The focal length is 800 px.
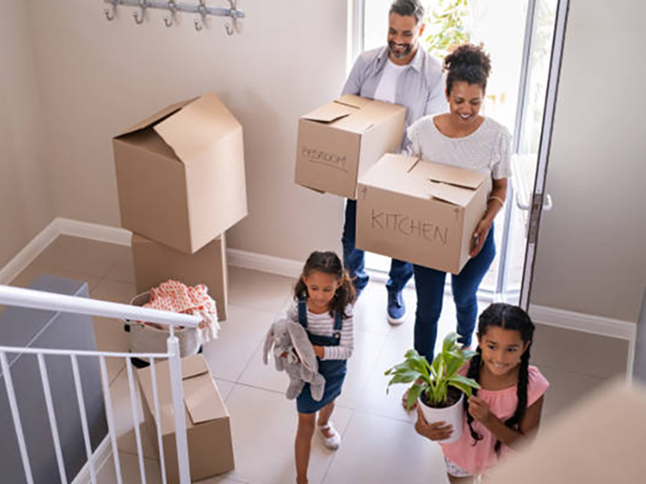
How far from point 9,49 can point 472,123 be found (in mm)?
2198

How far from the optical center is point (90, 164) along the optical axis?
13.0ft

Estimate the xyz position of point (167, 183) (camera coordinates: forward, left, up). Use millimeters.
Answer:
(3160, 612, 231)

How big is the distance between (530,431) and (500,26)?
1.72 m

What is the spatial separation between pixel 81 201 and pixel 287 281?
1156 mm

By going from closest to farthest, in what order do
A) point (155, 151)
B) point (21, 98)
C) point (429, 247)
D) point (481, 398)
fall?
point (481, 398) < point (429, 247) < point (155, 151) < point (21, 98)

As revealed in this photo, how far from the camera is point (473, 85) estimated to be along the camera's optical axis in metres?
2.56

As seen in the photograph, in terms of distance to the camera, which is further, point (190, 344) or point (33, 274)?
point (33, 274)

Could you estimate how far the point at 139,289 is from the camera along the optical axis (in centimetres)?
355

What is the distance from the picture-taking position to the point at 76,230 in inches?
164

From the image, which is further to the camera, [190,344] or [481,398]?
[190,344]

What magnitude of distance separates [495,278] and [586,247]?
0.65 metres

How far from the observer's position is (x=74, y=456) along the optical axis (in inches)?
107

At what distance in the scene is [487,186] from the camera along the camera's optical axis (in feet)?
8.75

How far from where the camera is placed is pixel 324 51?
131 inches

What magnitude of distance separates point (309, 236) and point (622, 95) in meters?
1.53

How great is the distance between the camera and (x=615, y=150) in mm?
3004

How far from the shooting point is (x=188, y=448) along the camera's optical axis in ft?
8.79

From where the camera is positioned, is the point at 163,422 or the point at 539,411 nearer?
the point at 539,411

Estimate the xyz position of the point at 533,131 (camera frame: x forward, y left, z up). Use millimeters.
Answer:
(2760, -724, 379)

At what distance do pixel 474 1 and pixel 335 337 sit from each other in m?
1.50

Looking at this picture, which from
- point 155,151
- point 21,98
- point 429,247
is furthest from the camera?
point 21,98

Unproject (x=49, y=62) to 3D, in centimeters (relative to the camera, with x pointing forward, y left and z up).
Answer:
(376, 128, 84)
